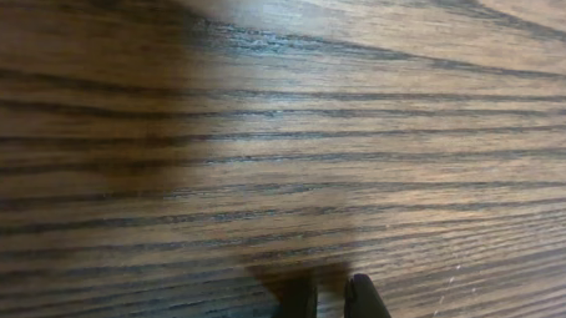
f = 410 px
shallower of point <395, 61> and point <420, 265> - Point <395, 61>.
viewer distance to point <419, 301> - 111 mm.
true distance point <105, 81> to point <236, 240> - 40 mm.
estimated 3D distance, point <249, 45> to point <419, 301> - 84 mm.
point <529, 180> range from camera - 108 mm.
point <249, 45> depth value - 75 mm.
real distance point <395, 61> to point <529, 180> - 58 mm.
